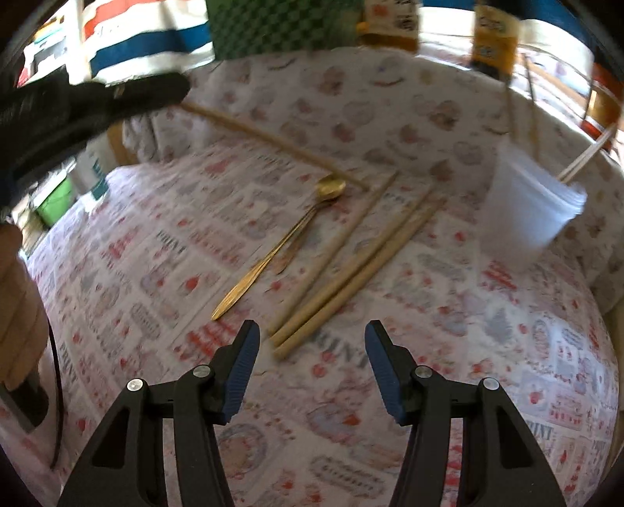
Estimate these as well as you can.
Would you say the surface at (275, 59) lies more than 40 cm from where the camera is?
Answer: No
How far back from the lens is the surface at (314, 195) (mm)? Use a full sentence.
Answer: The distance between the lens and the surface at (314, 195) is 234 mm.
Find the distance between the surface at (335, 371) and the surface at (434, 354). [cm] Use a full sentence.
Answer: distance from the surface at (335, 371) to the surface at (434, 354) is roughly 6.5 cm
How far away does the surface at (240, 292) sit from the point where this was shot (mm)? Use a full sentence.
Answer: The estimated depth of the surface at (240, 292) from the camera is 165 mm.
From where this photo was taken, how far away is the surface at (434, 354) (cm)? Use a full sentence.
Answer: The surface at (434, 354) sits 13.2 cm from the camera.
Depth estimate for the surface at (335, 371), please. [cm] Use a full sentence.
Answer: Seen from the camera, the surface at (335, 371) lies at a depth of 13.0 cm.
